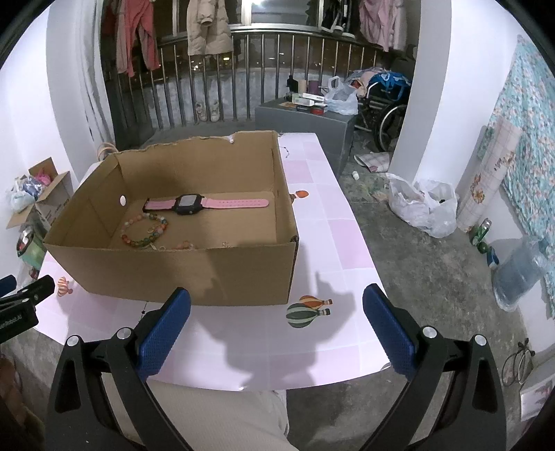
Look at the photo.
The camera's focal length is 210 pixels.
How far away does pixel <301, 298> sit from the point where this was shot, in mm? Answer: Roughly 237mm from the viewpoint.
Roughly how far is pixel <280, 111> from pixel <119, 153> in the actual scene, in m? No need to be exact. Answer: Straight line: 0.98m.
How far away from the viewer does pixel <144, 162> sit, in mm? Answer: Its depth is about 308mm.
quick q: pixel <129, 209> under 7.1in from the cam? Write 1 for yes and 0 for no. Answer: 0
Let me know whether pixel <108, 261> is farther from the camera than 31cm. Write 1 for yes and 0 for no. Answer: 0
